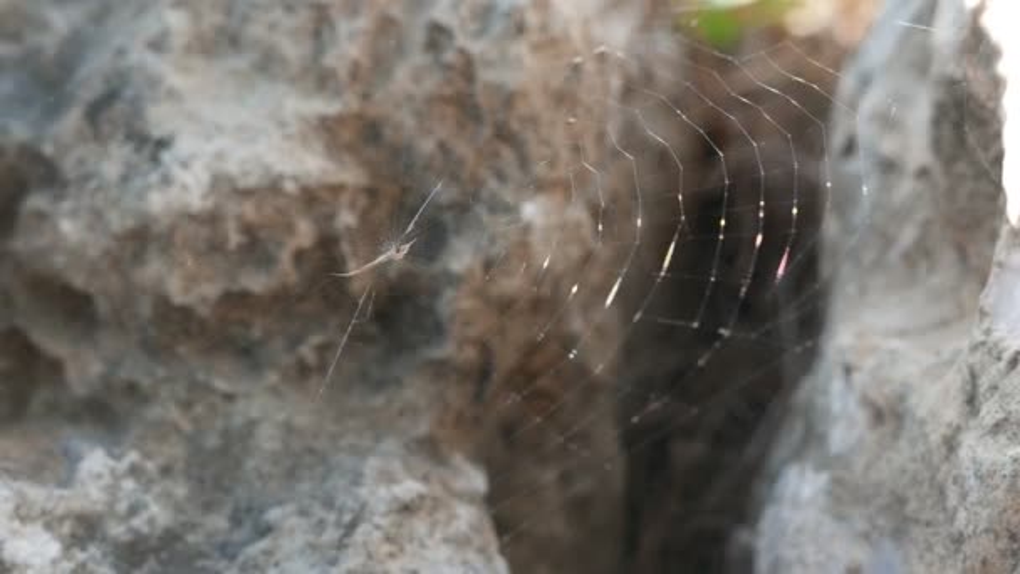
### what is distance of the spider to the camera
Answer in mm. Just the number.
300

